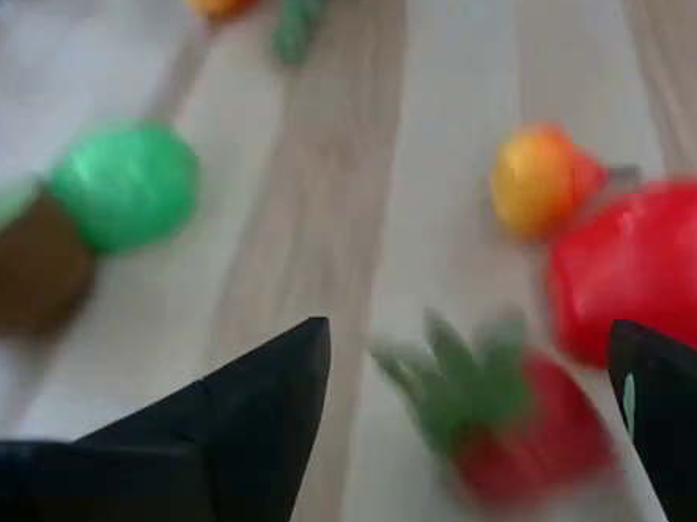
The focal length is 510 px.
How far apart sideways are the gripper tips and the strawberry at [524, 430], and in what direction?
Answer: Right by 0.012 metres.
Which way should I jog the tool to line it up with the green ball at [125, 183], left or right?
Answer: Left.
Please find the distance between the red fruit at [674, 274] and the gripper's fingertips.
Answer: 0.049 metres.
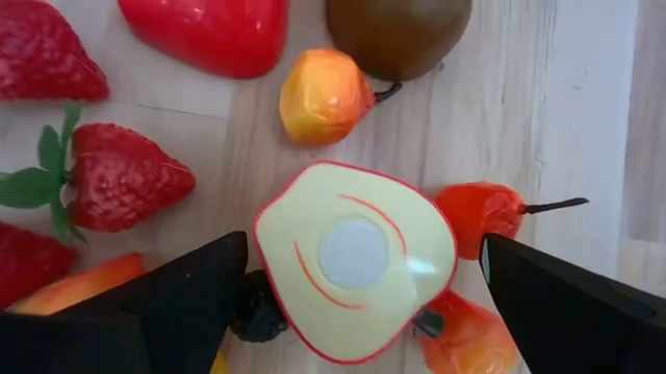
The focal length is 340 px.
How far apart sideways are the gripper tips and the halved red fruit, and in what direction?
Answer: Left by 0.005 metres.
